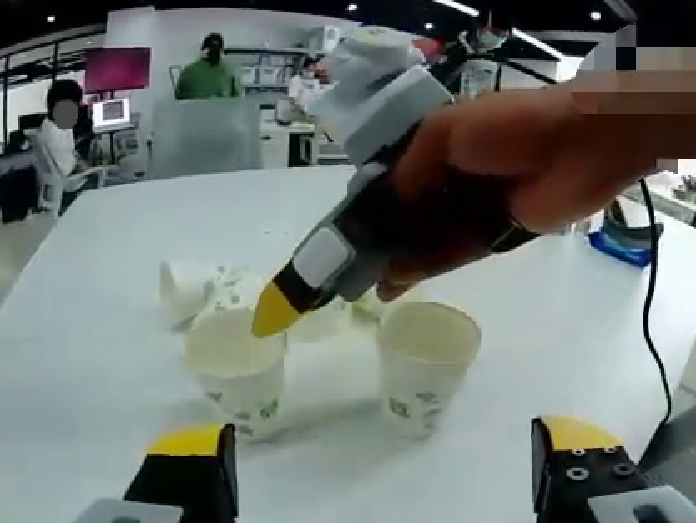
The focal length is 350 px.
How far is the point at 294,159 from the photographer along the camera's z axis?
9.916 ft

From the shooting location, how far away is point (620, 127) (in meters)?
0.108

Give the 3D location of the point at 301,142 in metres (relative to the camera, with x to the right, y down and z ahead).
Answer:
(-0.427, -1.044, 2.987)

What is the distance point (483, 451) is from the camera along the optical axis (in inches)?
9.41

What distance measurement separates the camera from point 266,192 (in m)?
0.880

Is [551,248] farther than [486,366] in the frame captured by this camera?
Yes

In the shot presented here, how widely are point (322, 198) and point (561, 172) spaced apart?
762 mm

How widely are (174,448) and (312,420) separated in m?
0.202

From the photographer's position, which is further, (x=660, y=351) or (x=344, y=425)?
(x=660, y=351)

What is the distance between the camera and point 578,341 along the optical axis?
36.9 centimetres

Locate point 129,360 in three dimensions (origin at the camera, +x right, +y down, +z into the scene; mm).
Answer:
(-231, 101, 307)

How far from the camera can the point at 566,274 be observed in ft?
1.804

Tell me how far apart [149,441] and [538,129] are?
0.334 metres

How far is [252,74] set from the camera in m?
4.097

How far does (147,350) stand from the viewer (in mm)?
325

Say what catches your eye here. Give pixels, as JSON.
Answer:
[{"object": "white table", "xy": [57, 365]}, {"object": "black cable", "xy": [645, 314]}]

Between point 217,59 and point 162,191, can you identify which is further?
point 217,59

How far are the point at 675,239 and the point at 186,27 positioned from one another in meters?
5.133
